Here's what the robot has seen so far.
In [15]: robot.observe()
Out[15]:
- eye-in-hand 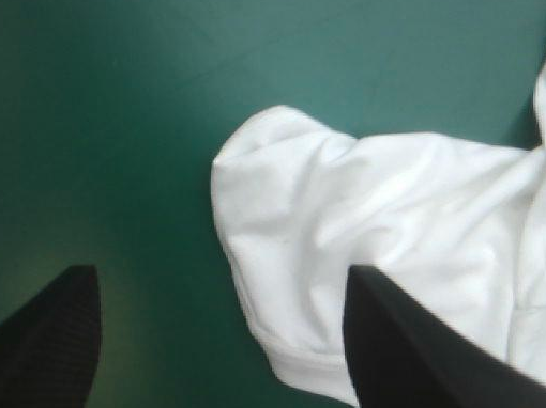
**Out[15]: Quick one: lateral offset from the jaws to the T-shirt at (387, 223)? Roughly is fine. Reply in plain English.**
Looks like 8 centimeters to the right.

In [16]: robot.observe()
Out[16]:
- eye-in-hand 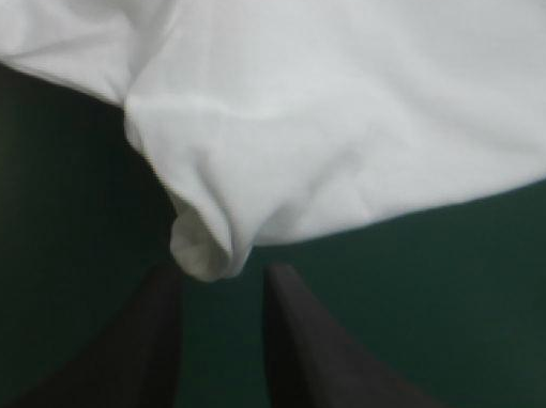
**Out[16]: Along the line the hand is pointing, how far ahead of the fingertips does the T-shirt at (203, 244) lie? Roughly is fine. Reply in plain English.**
5 centimeters.

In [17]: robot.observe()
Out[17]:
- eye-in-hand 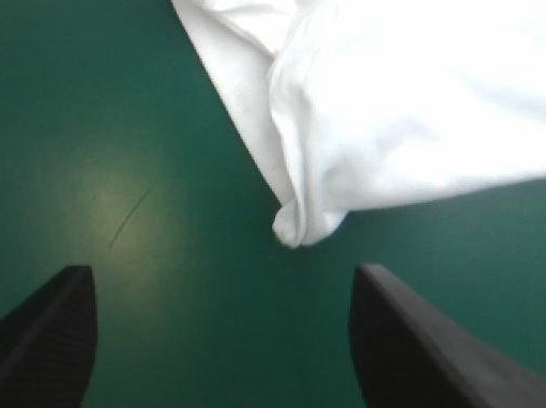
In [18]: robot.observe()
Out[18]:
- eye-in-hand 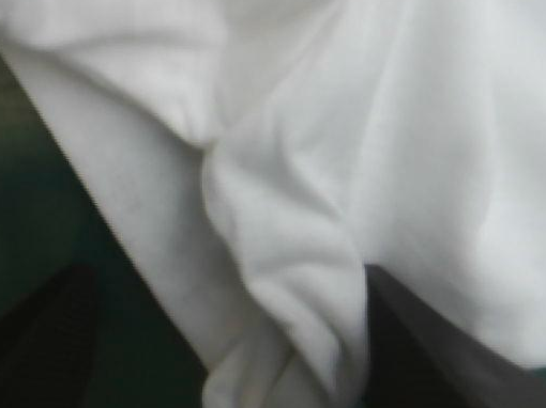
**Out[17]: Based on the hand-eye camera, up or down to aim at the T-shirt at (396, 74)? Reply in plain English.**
Nudge it up.

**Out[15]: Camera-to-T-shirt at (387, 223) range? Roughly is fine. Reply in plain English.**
It's about 24 centimeters away.

